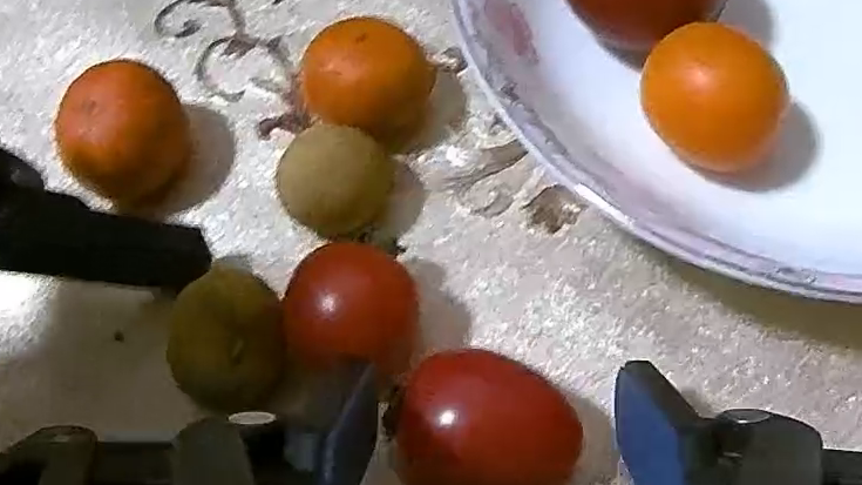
(1) Given the small orange fruit seen at (713,98), is the oblong red tomato seen at (484,443) left or right of it in the image?
Solution: left
(2) The small orange fruit seen at (713,98) doesn't move. Which direction in the frame, up or down, does the oblong red tomato seen at (484,443) have to travel to reach it?
Solution: up
(3) The small orange fruit seen at (713,98) wider than 0.05 metres? (Y/N)
Solution: N
